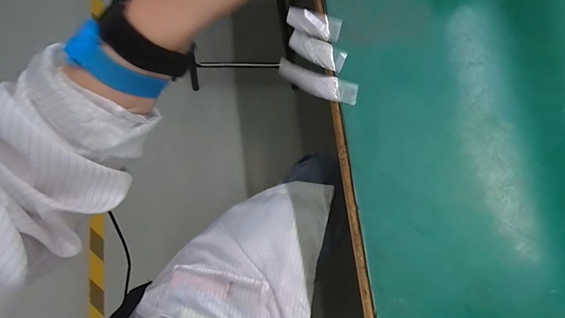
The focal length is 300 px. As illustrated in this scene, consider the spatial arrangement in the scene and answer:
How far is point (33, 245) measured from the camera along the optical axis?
24.2 cm

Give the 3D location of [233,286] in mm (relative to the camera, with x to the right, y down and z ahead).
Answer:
(-63, 162, 380)

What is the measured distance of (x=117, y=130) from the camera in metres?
0.230

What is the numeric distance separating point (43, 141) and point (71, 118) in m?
0.022

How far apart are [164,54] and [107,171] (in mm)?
106

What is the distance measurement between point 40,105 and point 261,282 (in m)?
0.296

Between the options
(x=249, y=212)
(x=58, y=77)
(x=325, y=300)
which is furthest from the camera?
(x=325, y=300)

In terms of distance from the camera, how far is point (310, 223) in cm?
41.9

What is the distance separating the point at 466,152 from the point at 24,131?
482 millimetres

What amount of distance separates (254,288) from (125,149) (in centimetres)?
23.5

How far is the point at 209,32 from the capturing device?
0.946m

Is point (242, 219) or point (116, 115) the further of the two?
point (242, 219)

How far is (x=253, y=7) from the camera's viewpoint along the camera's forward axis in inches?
38.95

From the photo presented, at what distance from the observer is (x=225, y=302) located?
37.0 cm

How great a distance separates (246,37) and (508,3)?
0.878 metres

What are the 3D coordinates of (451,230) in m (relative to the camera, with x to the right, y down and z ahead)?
(0.238, 0.100, 0.421)

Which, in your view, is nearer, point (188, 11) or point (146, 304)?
point (188, 11)

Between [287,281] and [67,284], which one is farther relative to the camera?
[67,284]

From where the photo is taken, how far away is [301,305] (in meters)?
0.385

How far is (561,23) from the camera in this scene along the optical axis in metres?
0.310

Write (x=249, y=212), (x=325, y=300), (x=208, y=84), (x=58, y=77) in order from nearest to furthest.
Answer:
(x=58, y=77)
(x=249, y=212)
(x=325, y=300)
(x=208, y=84)

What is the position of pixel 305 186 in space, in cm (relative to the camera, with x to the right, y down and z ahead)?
(3.5, 4.2, 45.7)

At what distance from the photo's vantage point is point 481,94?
39.0 centimetres
